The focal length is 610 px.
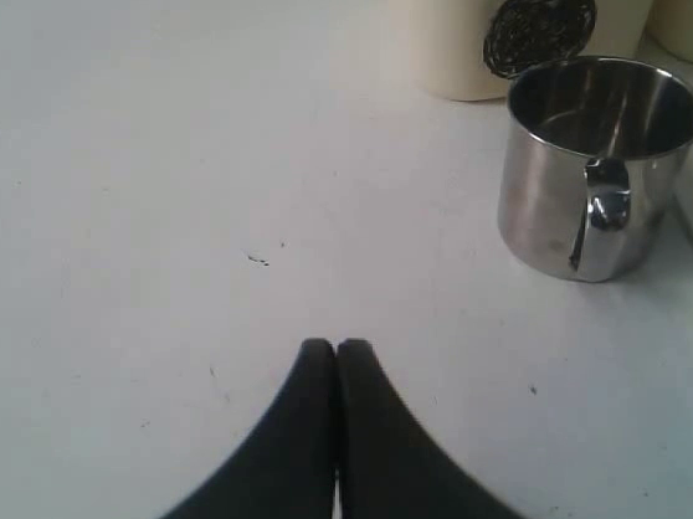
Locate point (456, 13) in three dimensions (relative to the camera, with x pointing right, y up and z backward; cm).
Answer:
(6.7, 15.1, -36.9)

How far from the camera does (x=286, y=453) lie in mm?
79

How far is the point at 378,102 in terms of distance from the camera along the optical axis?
0.44m

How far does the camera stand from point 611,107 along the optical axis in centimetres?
30.7

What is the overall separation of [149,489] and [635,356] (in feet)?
0.70

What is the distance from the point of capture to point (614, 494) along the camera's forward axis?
9.38 inches

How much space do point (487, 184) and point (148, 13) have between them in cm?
39.7

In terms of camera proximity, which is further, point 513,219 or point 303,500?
point 513,219

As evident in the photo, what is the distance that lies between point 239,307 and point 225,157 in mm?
134

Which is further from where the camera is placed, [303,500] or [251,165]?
[251,165]

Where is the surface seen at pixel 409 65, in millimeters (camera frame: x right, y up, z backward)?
(45, 140, -435)

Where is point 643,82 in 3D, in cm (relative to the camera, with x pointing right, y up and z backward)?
(14.1, 8.4, -29.2)

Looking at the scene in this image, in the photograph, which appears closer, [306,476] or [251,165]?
[306,476]

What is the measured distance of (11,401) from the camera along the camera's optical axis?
280mm

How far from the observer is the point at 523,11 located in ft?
1.20

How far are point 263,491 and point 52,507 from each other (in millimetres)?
216

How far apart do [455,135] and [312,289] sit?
15.9 cm

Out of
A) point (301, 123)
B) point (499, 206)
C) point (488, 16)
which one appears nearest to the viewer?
point (499, 206)

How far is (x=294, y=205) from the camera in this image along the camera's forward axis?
1.196 feet

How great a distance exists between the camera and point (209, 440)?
10.30 inches

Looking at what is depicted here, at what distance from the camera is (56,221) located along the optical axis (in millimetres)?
369

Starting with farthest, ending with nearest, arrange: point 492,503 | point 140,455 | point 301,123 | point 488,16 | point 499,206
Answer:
1. point 301,123
2. point 488,16
3. point 499,206
4. point 140,455
5. point 492,503

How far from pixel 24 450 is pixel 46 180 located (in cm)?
20.0
